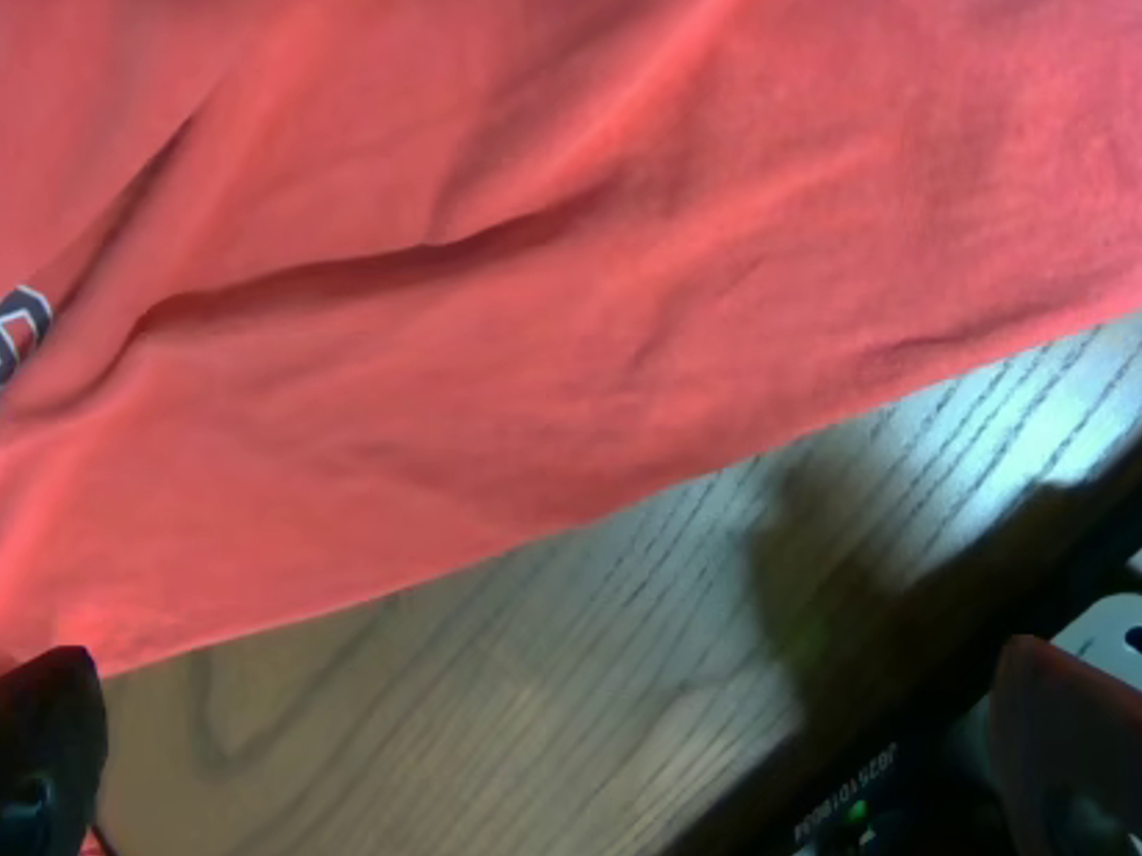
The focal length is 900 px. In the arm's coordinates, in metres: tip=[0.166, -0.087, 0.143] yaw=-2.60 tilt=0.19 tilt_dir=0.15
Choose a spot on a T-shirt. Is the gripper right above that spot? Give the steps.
T-shirt: pixel (303, 228)
Spot straight below the gripper: (644, 316)
Offset right in the picture ≈ -0.095 m
Offset up in the picture ≈ 0.021 m
Picture right, in the arm's axes = (cos(yaw), sin(yaw)) = (cos(-2.60), sin(-2.60)) = (-0.857, -0.516)
Picture up, in the arm's axes = (-sin(yaw), cos(yaw)) = (0.516, -0.857)
Move = offset right · picture right + offset up · picture up = -0.095 · (-0.857, -0.516) + 0.021 · (0.516, -0.857) = (0.092, 0.031) m
Target = tip + move = (0.166, -0.087) + (0.092, 0.031) = (0.258, -0.056) m
Distance to move = √(0.092² + 0.031²) = 0.097 m
Lined up (within 0.02 m)? 0.097 ≥ 0.02, so no
